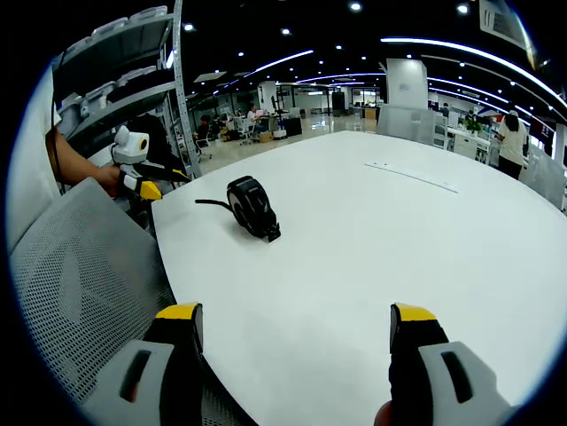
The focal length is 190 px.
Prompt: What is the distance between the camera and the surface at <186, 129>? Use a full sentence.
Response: The surface at <186, 129> lies at roughly 88.1cm from the camera.

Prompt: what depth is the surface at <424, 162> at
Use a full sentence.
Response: From the viewpoint of this photo, the surface at <424, 162> is 54.5cm away.

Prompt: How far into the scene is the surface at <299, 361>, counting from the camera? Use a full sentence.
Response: The camera is separated from the surface at <299, 361> by 13.9cm.

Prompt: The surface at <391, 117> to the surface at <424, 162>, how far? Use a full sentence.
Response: Taking depth into account, the surface at <391, 117> and the surface at <424, 162> are 83.6cm apart.

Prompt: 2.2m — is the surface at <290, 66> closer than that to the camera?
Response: Nope

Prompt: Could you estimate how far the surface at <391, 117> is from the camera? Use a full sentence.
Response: The surface at <391, 117> lies at roughly 112.1cm from the camera.

